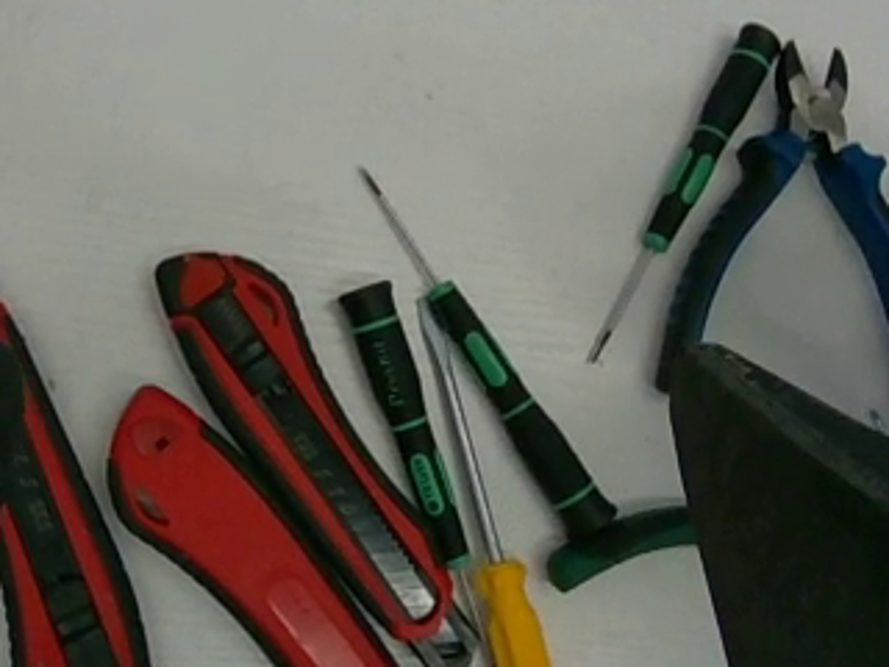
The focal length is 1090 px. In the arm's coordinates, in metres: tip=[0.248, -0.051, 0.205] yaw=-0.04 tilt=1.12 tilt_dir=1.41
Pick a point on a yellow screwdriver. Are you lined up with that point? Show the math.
Yellow screwdriver: at (509, 621)
Where the gripper would land, going straight down: (214, 434)
Gap right in the picture ≈ 0.096 m
Gap up in the picture ≈ -0.057 m
Picture right, in the arm's axes = (cos(yaw), sin(yaw)) = (cos(-0.04), sin(-0.04)) = (0.999, -0.040)
Picture up, in the arm's axes = (-sin(yaw), cos(yaw)) = (0.040, 0.999)
Move = gap right × picture right + gap up × picture up = 0.096 × (0.999, -0.040) + (-0.057) × (0.040, 0.999) = (0.094, -0.061) m
Goal = tip + move = (0.248, -0.051) + (0.094, -0.061) = (0.342, -0.112) m
Length of the move = √(0.094² + (-0.061)²) = 0.112 m
Lined up (within 0.02 m)? 0.112 ≥ 0.02, so no
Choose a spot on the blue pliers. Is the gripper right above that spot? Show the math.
Blue pliers: at (770, 159)
Where the gripper would land, going straight down: (214, 434)
Gap right in the picture ≈ 0.199 m
Gap up in the picture ≈ 0.100 m
Picture right, in the arm's axes = (cos(yaw), sin(yaw)) = (cos(-0.04), sin(-0.04)) = (0.999, -0.040)
Picture up, in the arm's axes = (-sin(yaw), cos(yaw)) = (0.040, 0.999)
Move = gap right × picture right + gap up × picture up = 0.199 × (0.999, -0.040) + 0.100 × (0.040, 0.999) = (0.203, 0.092) m
Goal = tip + move = (0.248, -0.051) + (0.203, 0.092) = (0.451, 0.041) m
Length of the move = √(0.203² + 0.092²) = 0.223 m
Lined up (within 0.02 m)? 0.223 ≥ 0.02, so no
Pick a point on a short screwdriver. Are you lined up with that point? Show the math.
Short screwdriver: at (745, 70)
Where the gripper would land, going straight down: (214, 434)
Gap right in the picture ≈ 0.195 m
Gap up in the picture ≈ 0.137 m
Picture right, in the arm's axes = (cos(yaw), sin(yaw)) = (cos(-0.04), sin(-0.04)) = (0.999, -0.040)
Picture up, in the arm's axes = (-sin(yaw), cos(yaw)) = (0.040, 0.999)
Move = gap right × picture right + gap up × picture up = 0.195 × (0.999, -0.040) + 0.137 × (0.040, 0.999) = (0.200, 0.129) m
Goal = tip + move = (0.248, -0.051) + (0.200, 0.129) = (0.448, 0.078) m
Length of the move = √(0.200² + 0.129²) = 0.238 m
Lined up (within 0.02 m)? 0.238 ≥ 0.02, so no
